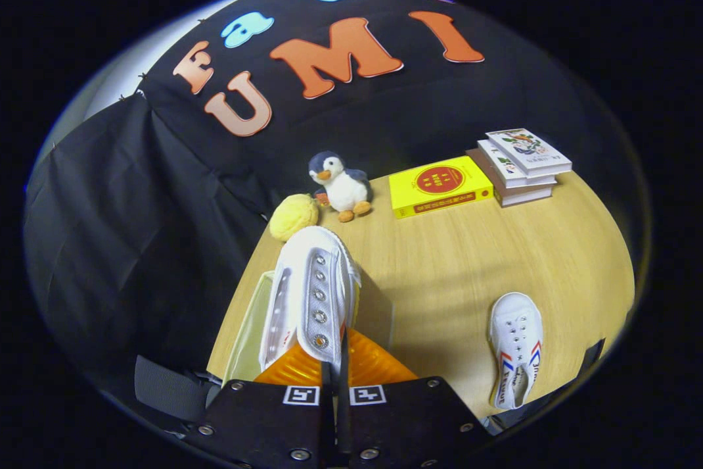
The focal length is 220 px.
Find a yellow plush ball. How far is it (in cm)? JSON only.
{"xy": [293, 216], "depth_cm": 63.0}
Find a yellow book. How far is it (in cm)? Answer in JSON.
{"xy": [439, 187], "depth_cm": 49.3}
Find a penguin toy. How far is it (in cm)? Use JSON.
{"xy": [340, 185], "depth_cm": 59.1}
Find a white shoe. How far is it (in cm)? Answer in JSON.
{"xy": [311, 291], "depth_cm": 13.3}
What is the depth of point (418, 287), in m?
0.379
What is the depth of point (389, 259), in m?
0.465
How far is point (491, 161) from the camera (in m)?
0.427
